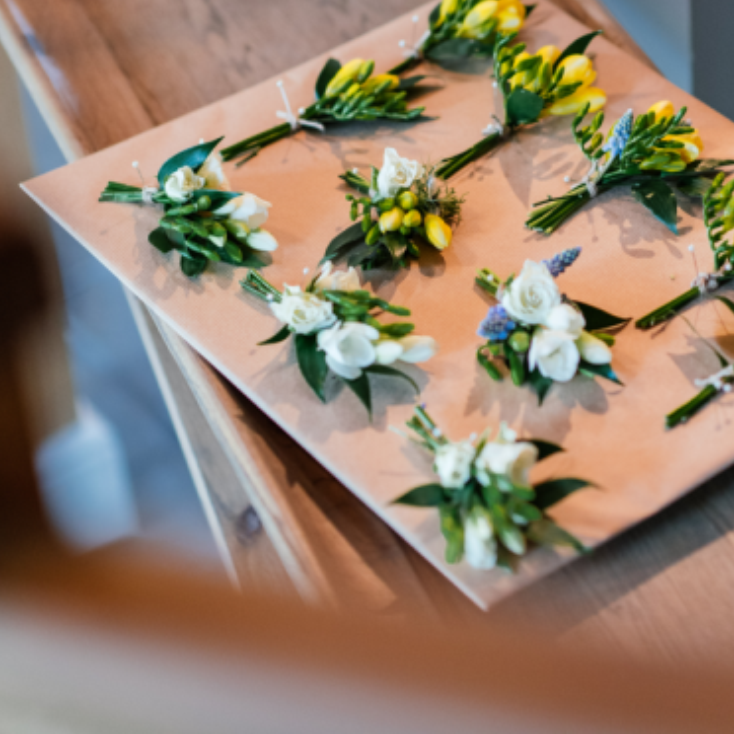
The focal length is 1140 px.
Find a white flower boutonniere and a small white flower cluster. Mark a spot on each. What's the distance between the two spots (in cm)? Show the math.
White flower boutonniere: pixel (490, 494), depth ≈ 51.7 cm
Small white flower cluster: pixel (344, 334), depth ≈ 56.8 cm
Offset in the image plane ≈ 10.2 cm
Depth offset = 56.8 − 51.7 = 5.1 cm
Distance = √(offset in the image plane² + depth offset²) = √(10.2² + 5.1²) = 11.4 cm
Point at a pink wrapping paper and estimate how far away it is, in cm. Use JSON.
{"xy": [498, 245], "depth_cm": 64.4}
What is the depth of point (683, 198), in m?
0.659
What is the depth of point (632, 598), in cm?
54.4
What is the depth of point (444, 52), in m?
0.756
